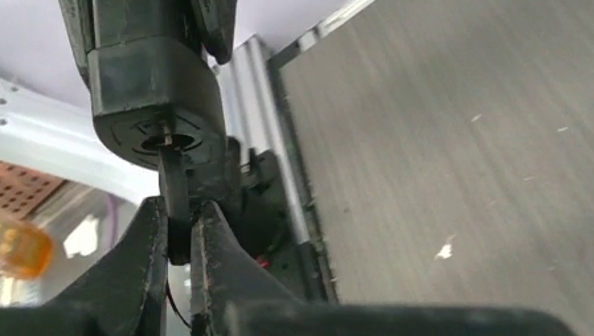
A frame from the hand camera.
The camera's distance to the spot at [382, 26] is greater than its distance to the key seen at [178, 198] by 0.517m.
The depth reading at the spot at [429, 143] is 0.542m.
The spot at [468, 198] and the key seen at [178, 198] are 0.399m apart.
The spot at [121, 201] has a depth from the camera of 0.797m.
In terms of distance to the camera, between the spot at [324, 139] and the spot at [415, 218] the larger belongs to the spot at [324, 139].
